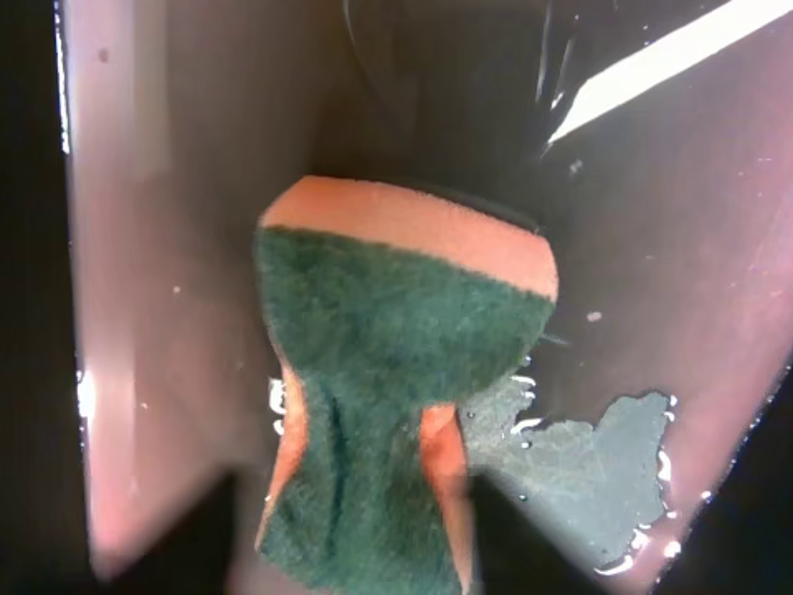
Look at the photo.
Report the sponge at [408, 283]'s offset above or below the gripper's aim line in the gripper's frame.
Up: 34 millimeters.
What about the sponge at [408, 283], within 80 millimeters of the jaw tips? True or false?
True.
